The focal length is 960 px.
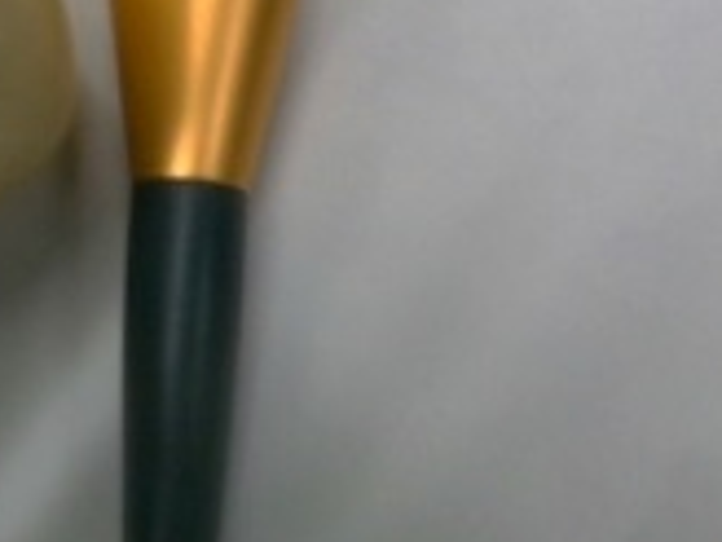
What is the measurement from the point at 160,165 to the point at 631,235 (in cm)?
7.7

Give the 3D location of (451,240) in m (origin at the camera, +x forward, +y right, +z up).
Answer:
(0.155, 0.014, 0.005)

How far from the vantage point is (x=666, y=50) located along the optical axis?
6.56 inches

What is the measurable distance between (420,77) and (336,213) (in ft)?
0.087

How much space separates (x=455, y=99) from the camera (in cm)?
15.9

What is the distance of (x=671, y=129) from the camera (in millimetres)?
164

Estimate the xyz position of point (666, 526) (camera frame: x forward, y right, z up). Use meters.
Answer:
(0.152, 0.049, -0.041)

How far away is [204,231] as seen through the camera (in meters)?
0.132

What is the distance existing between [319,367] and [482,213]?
3.6cm

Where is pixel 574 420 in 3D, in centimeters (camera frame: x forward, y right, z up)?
(15.3, 3.4, -2.4)

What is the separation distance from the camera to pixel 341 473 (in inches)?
5.72

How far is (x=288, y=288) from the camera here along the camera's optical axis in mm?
149

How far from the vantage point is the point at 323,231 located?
152 millimetres

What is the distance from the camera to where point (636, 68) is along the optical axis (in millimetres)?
165

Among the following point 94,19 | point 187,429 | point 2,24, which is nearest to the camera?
point 2,24

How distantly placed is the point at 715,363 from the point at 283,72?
84 mm

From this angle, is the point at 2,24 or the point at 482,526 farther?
the point at 482,526

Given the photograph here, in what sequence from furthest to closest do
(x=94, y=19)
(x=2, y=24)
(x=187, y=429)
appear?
(x=94, y=19) → (x=187, y=429) → (x=2, y=24)

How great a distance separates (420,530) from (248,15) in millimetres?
80

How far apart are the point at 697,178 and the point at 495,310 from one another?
42 millimetres

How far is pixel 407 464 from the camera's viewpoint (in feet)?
0.483

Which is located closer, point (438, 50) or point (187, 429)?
point (187, 429)

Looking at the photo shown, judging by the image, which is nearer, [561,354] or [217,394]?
[217,394]
